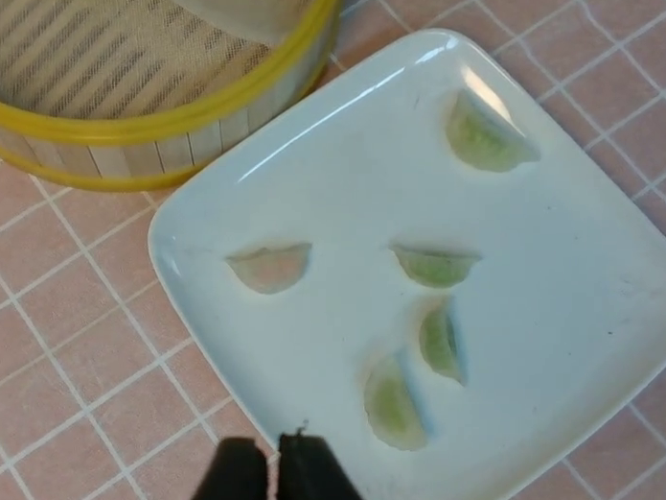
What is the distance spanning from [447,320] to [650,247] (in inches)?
4.62

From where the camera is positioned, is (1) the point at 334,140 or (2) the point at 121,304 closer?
(2) the point at 121,304

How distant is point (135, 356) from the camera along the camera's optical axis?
46.6 cm

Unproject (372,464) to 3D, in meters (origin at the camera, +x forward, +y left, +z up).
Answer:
(0.452, -0.020, -0.112)

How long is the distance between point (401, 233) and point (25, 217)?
8.51 inches

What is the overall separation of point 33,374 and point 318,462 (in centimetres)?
39.2

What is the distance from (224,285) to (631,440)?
231mm

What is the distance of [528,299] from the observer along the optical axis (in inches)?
19.25

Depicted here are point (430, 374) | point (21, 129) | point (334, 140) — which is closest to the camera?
point (21, 129)

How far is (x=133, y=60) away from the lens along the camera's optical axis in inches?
19.52

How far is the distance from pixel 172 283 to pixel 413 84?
0.614 ft

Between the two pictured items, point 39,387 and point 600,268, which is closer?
point 39,387

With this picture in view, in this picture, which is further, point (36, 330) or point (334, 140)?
point (334, 140)

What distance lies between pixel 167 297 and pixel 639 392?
25.5 cm

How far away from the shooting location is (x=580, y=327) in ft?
1.593

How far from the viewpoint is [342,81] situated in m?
0.507

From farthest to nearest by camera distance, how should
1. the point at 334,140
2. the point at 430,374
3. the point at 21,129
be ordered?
the point at 334,140 > the point at 430,374 > the point at 21,129

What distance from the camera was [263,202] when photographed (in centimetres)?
49.6

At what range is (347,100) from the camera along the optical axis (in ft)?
1.690

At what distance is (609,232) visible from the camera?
1.646ft

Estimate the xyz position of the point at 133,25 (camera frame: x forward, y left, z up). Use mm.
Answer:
(503, 116, 131)

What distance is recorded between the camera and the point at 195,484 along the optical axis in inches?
17.55

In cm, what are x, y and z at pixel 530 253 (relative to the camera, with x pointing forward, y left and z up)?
(49.8, -11.0, -0.2)
